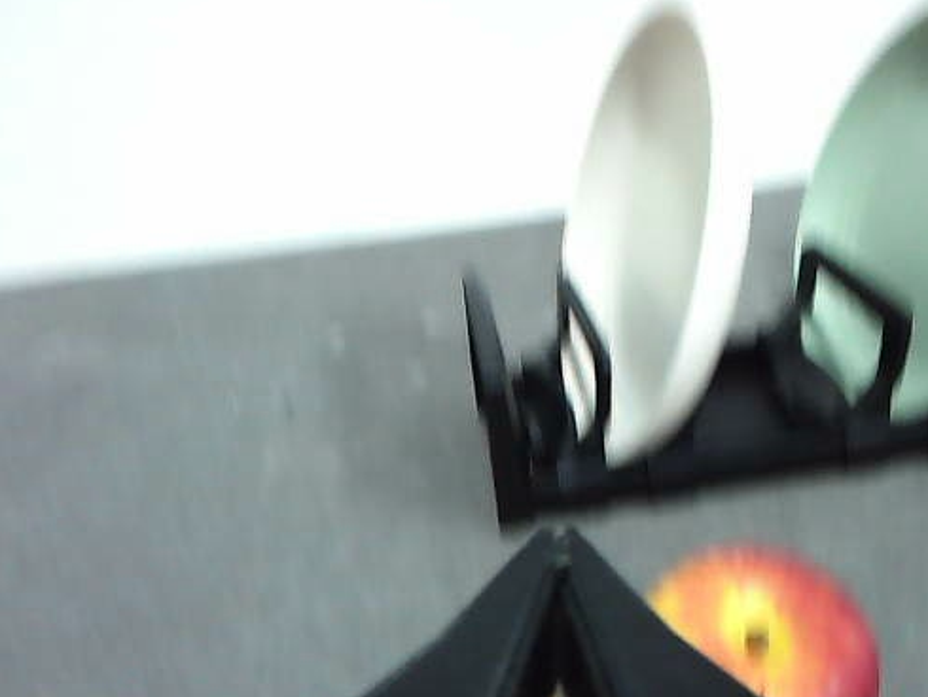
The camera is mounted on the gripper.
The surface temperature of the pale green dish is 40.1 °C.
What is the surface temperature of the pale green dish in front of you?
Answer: The pale green dish has a surface temperature of 40.1 °C.
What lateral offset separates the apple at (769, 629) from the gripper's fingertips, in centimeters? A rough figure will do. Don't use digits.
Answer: Right by six centimetres
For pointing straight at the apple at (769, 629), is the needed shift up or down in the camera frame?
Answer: Down
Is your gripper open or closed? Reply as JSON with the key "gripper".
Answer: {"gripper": "closed"}
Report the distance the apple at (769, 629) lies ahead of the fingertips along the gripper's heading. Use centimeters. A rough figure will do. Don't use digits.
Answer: Eleven centimetres
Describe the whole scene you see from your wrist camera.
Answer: A black rack stands on a grey surface, holding a whitish dish and a pale green dish upright. A round red and yellow fruit that looks like an apple sits in front of the rack, near the dark tips of my gripper. The background behind the surface is bright white, and the picture is rather blurry.
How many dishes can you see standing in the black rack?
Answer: I can see two dishes in the rack.
